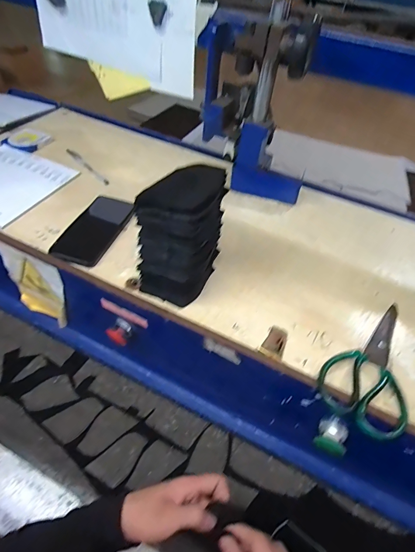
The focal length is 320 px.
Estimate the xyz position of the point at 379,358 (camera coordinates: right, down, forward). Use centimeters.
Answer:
(21.9, 10.5, 41.3)

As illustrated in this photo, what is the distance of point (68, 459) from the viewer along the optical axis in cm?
58.6

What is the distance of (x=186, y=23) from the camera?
0.566 m

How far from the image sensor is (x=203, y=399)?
1.811ft

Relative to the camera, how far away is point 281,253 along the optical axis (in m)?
0.538

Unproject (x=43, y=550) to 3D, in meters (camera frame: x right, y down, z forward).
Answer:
(-0.180, 0.301, 0.356)

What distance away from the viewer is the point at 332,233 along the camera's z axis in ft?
1.921

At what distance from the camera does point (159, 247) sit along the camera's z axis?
0.386m

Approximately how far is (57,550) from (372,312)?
48.8cm

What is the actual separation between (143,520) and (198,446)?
0.288m

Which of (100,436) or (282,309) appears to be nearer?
(282,309)

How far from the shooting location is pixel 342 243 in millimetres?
569

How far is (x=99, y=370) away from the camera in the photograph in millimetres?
699

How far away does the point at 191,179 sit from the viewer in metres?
0.375

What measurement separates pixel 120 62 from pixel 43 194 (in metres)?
0.332

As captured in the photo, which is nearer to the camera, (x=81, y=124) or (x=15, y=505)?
(x=15, y=505)

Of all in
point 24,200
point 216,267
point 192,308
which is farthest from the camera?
point 24,200

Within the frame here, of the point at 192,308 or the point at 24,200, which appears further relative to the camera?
the point at 24,200

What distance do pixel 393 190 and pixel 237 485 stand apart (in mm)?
1481

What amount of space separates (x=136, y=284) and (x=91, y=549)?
0.313 meters

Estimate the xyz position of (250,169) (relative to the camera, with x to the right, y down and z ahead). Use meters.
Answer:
(0.082, -0.202, 0.612)

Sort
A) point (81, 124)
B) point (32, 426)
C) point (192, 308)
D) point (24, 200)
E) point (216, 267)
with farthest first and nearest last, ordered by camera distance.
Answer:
1. point (81, 124)
2. point (32, 426)
3. point (24, 200)
4. point (216, 267)
5. point (192, 308)

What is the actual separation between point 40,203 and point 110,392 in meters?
0.394
